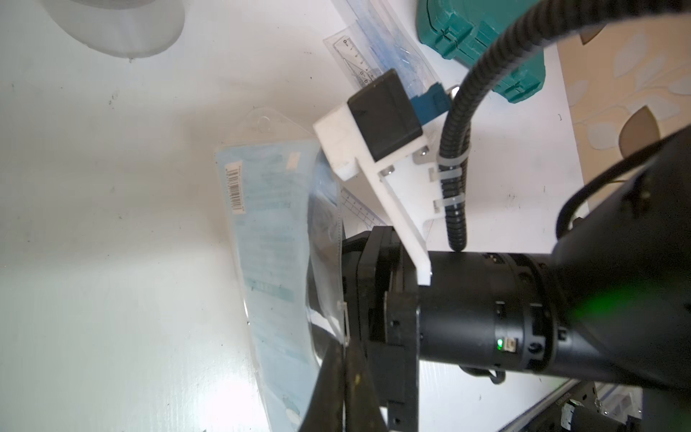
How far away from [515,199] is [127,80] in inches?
20.97

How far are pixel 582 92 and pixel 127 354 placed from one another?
3.079ft

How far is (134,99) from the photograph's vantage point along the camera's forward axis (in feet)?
0.668

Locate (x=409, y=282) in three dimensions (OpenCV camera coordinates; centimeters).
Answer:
(3.1, 3.1, 11.7)

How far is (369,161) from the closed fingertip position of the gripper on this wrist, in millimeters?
78

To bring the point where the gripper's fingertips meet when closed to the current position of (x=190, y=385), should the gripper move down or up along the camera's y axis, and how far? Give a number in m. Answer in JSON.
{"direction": "down", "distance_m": 0.077}

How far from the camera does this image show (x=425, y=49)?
1.199 ft

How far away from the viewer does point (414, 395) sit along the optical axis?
0.116 metres

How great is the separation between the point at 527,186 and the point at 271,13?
0.478 metres

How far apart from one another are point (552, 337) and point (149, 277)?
0.266 metres

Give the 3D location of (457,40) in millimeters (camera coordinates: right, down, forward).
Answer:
(165, -239, 350)

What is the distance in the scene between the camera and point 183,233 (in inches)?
8.09

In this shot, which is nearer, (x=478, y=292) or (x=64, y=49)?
(x=478, y=292)

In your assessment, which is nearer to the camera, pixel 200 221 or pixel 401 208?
pixel 401 208

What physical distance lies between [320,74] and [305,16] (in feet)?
0.220

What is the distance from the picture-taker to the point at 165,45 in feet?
0.703

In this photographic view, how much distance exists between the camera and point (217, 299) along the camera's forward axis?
0.209m

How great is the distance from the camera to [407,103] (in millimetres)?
110

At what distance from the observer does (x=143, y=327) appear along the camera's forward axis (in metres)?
0.186

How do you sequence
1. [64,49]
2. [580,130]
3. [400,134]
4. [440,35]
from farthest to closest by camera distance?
[580,130], [440,35], [64,49], [400,134]

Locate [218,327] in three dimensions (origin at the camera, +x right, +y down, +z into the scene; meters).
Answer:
(-0.108, 0.090, 0.207)

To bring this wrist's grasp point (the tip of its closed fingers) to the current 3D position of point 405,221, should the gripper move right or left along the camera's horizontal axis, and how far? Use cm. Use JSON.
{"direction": "right", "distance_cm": 2.9}

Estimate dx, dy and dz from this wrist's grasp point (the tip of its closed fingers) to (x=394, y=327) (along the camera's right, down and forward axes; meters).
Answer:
(0.023, -0.002, 0.017)

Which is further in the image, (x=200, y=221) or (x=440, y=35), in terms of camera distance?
(x=440, y=35)

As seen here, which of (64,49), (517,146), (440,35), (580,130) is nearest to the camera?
(64,49)

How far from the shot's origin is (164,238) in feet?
0.654

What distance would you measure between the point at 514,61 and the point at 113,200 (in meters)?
0.262
